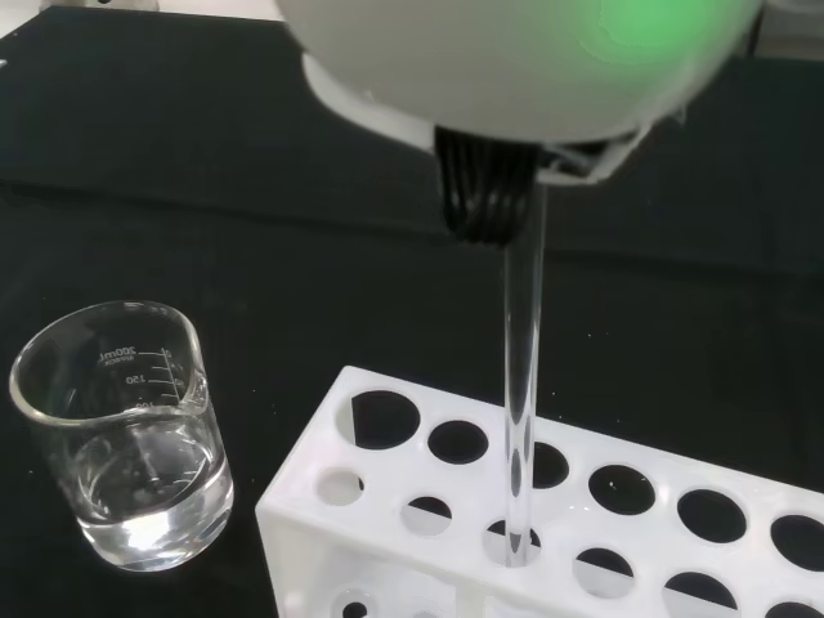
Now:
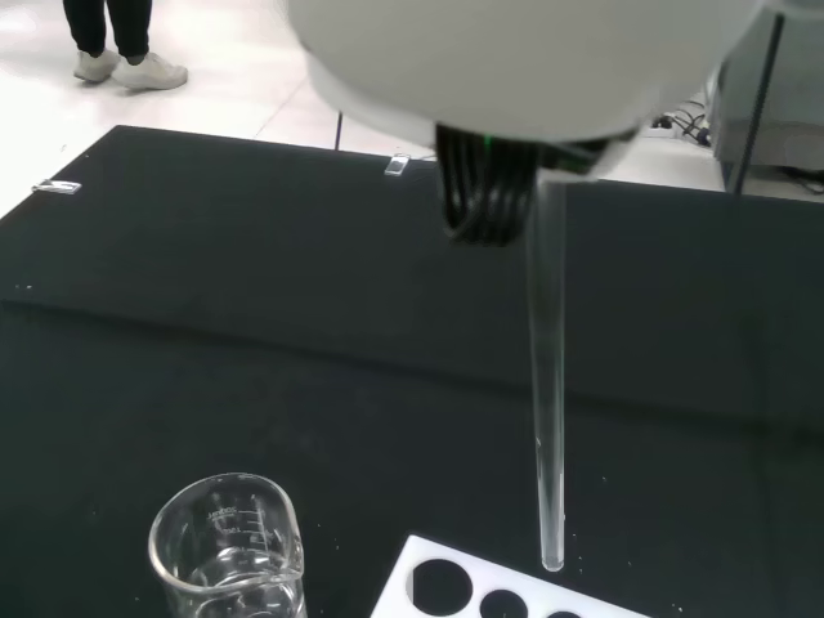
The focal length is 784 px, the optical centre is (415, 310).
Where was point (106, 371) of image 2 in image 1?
[15, 241]
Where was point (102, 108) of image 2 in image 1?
hidden
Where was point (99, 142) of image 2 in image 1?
[30, 22]
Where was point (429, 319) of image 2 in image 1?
[391, 184]
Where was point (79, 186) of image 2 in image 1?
[4, 62]
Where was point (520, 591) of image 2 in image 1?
[480, 422]
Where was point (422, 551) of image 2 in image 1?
[361, 382]
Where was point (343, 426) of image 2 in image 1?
[288, 291]
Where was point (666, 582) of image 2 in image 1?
[663, 440]
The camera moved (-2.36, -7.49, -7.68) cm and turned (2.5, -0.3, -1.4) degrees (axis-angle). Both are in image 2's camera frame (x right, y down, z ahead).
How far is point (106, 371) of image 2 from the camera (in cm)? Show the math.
Match in image 1: (15, 241)
Lens distortion: small
Corrected for the turn = (15, 241) rotated by (-2.5, 0.3, 1.4) degrees = (23, 266)
Parallax in y = 266 - 371 = -105 px
Pixels from centre = 266 - 310 = -44 px
Depth = (focal length * move down - pixels from centre * move ahead) / parallax = (784 * (-7.49) - (-44) * (-7.68)) / (-105) = (-5872.16 - 337.92) / (-105) = -6210.08 / (-105) = 59.1 cm
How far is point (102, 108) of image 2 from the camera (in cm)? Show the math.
Match in image 1: hidden, so can't triangulate
Estimated depth ≈ 267.0 cm
